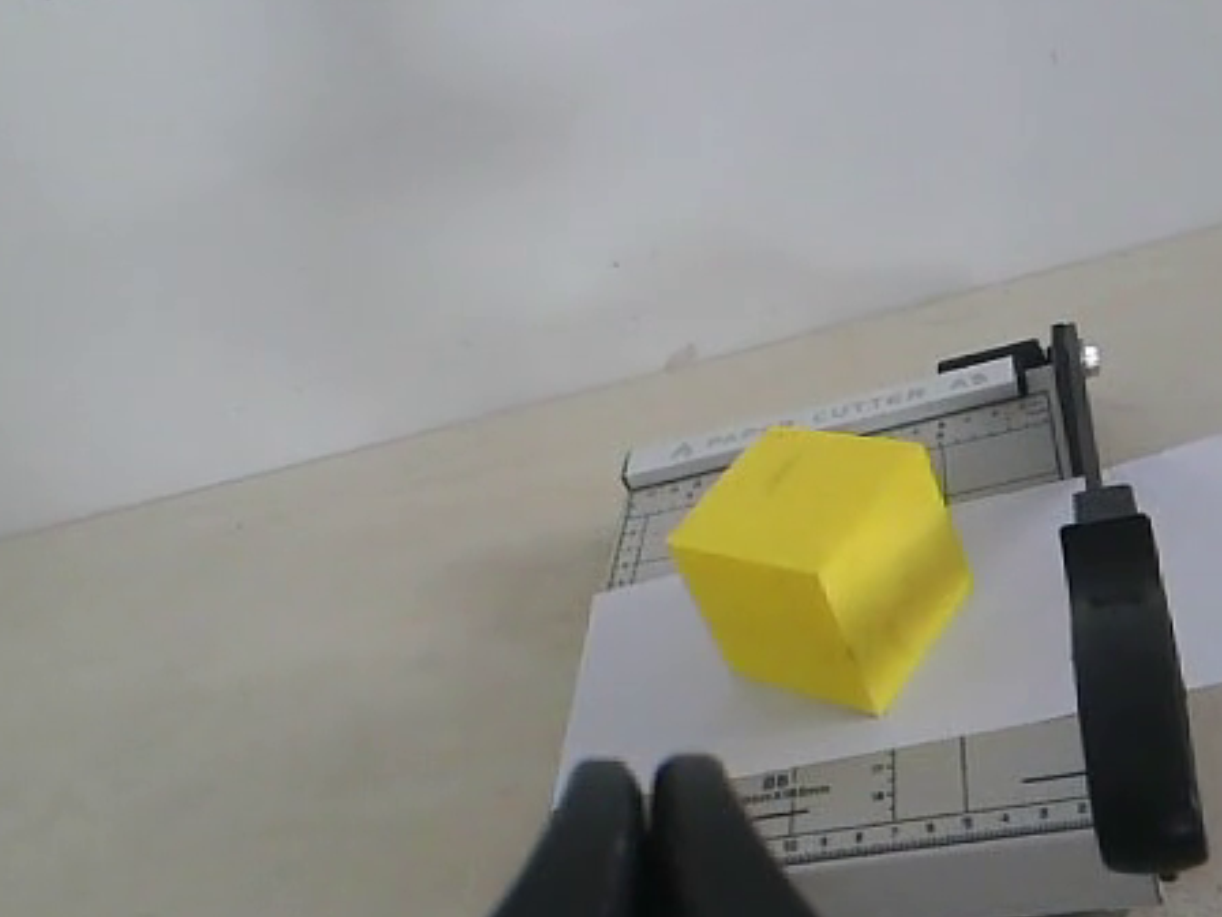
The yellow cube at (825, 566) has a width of eighty-three millimetres.
